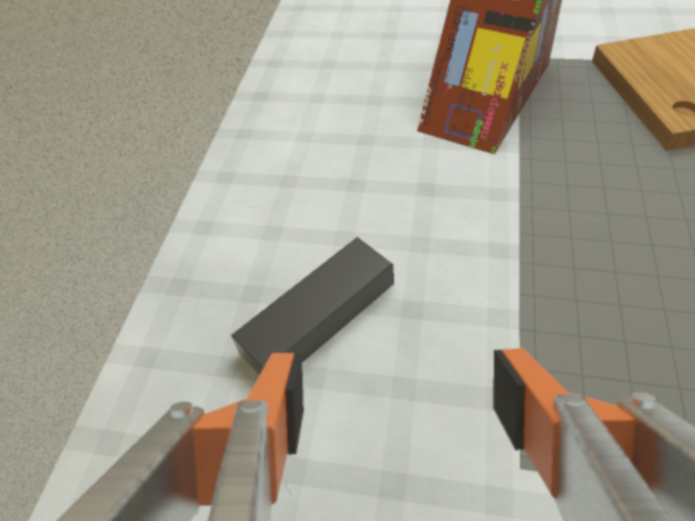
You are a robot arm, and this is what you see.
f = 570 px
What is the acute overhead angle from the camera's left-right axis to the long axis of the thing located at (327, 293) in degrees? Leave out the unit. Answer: 43
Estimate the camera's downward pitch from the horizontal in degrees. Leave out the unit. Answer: 52
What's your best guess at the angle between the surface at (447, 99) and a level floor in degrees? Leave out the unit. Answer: 57
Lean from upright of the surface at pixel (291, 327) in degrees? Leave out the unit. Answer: 90
